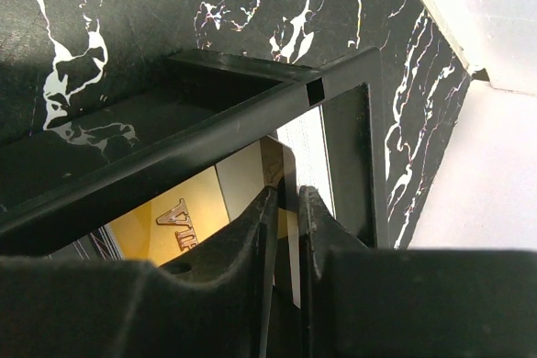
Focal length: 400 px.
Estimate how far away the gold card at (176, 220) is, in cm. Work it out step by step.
Actual size ≈ 4.5 cm
Opposite edges: (120, 252), (222, 195)
Size in the image = √((222 - 120)² + (252 - 195)²) = 117 px
Distance = focal length · actual size / size in the image = 400 · 4.5 / 117 = 15.4 cm
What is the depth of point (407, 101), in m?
0.32
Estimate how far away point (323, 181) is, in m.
0.15
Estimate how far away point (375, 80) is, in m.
0.15
